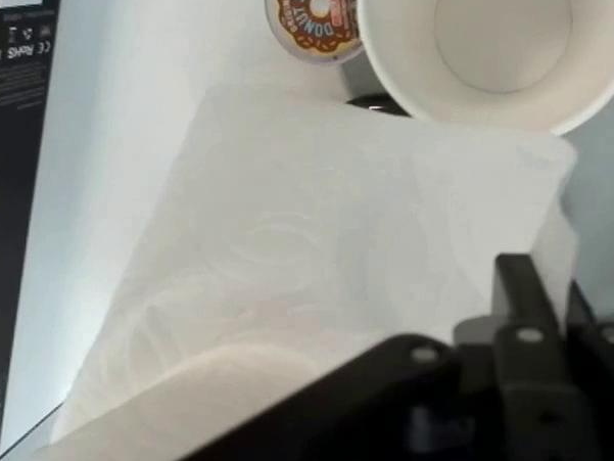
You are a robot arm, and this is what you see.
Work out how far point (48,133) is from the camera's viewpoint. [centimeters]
44.2
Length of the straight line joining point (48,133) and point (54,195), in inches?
1.5
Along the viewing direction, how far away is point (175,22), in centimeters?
39.3
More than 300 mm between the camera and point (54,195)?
yes
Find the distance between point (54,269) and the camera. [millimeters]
478
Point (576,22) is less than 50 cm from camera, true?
yes
